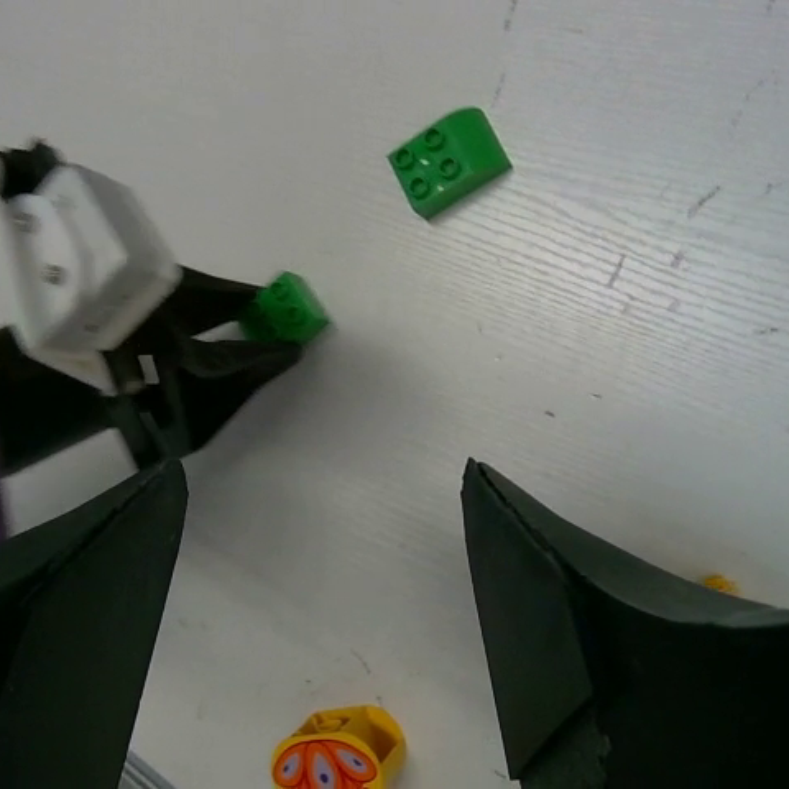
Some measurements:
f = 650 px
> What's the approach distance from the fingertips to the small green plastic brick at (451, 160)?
191mm.
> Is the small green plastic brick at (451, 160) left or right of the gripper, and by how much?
Right 51mm.
